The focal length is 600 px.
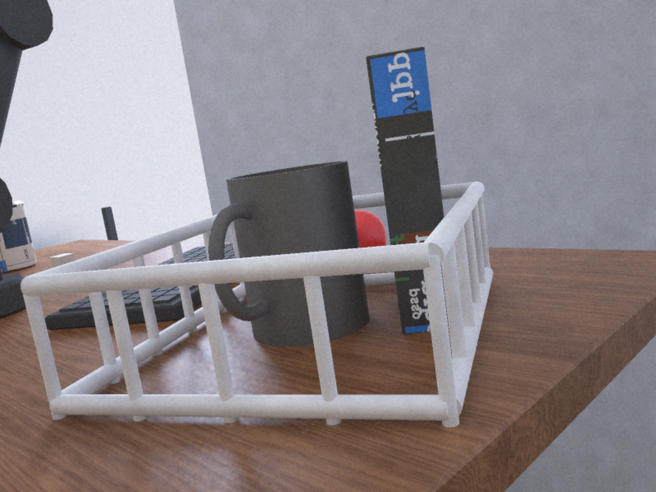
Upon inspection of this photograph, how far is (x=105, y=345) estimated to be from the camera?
1.226 feet

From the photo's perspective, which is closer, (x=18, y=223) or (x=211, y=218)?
(x=211, y=218)

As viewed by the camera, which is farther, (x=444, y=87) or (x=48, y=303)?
(x=444, y=87)

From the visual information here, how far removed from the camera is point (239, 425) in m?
0.292

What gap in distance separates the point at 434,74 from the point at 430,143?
2.319ft

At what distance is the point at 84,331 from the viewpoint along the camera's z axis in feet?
1.700

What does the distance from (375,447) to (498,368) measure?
0.095 metres

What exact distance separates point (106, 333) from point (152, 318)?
0.156 ft

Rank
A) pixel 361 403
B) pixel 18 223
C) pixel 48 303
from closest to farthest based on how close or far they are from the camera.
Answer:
pixel 361 403 < pixel 48 303 < pixel 18 223

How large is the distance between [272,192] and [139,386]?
0.463 ft

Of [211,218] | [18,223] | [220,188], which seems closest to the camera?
[211,218]

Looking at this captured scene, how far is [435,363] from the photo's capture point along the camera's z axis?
0.258 metres

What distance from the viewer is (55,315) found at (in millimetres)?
536

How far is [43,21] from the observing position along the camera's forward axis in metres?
0.691

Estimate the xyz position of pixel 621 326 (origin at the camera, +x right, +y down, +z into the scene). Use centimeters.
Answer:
(17.2, 4.8, 35.2)

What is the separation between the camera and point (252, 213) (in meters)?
0.387

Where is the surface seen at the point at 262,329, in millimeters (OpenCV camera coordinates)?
(-44, 57, 408)

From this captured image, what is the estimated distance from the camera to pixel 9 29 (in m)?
0.652

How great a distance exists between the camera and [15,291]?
0.635m

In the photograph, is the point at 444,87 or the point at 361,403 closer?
the point at 361,403

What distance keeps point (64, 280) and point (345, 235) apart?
0.175 metres

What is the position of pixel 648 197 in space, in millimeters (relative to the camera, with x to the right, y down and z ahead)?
(444, -68, 830)

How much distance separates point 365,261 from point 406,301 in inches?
5.37
